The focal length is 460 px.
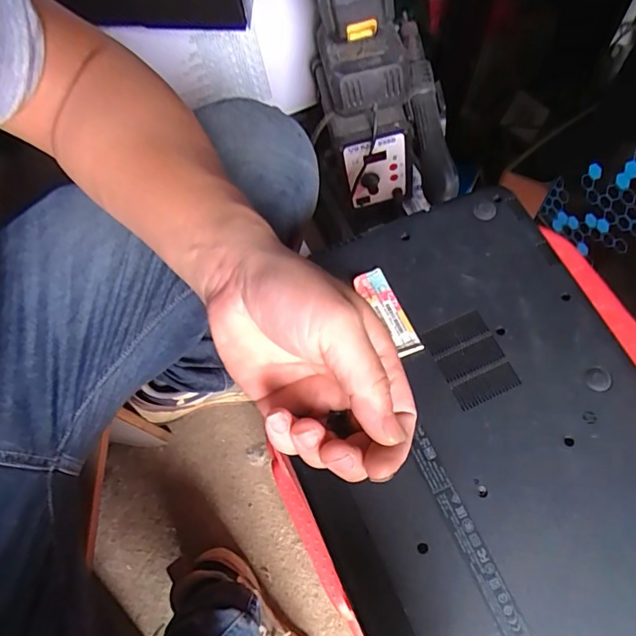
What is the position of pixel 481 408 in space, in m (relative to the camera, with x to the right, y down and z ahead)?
(0.104, 0.058, 0.272)

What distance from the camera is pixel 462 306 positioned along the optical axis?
0.303 meters

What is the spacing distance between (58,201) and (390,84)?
37.4 centimetres

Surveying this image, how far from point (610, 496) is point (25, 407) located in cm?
42.0

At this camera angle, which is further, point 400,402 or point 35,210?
point 35,210

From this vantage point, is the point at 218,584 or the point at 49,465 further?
the point at 218,584

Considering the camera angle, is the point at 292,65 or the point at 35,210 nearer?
the point at 35,210

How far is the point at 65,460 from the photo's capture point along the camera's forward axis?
1.307 feet

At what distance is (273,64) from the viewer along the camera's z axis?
0.713m

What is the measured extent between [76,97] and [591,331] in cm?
34.7

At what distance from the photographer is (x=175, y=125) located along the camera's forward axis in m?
0.293

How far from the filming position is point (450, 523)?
0.248 metres

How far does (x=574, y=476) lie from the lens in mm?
250

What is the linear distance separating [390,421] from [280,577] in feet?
1.958

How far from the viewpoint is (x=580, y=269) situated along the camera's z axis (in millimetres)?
329

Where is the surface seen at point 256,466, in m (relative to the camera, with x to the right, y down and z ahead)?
(-0.098, 0.251, 0.747)

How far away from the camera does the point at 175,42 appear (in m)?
0.575

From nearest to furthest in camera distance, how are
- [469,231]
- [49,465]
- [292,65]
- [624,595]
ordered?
[624,595] → [469,231] → [49,465] → [292,65]

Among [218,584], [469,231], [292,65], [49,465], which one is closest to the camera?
[469,231]

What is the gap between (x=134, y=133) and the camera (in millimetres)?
286

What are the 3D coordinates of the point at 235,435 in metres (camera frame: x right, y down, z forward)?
(-0.135, 0.204, 0.775)

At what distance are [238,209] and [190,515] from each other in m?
0.624

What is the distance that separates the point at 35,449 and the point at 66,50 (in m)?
0.280
